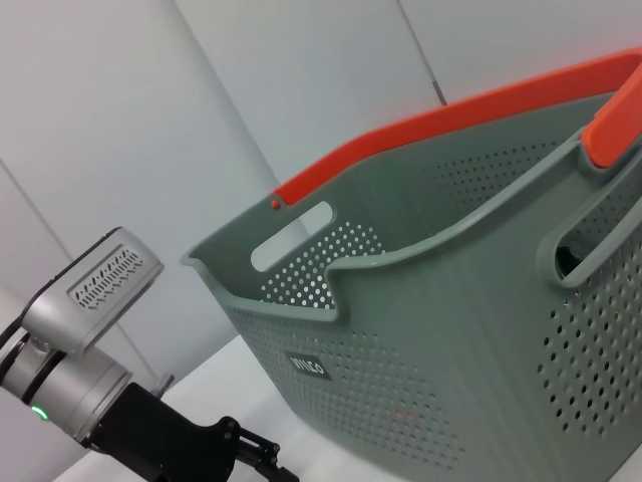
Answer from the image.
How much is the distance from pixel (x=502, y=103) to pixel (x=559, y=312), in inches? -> 8.6 in
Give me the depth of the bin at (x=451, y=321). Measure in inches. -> 11.6 in
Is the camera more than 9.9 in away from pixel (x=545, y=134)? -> yes
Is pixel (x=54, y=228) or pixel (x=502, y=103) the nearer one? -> pixel (x=502, y=103)
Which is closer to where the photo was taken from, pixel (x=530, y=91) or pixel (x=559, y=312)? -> pixel (x=559, y=312)
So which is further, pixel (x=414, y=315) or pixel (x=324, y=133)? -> pixel (x=324, y=133)
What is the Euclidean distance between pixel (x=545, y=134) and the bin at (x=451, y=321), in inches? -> 8.9 in
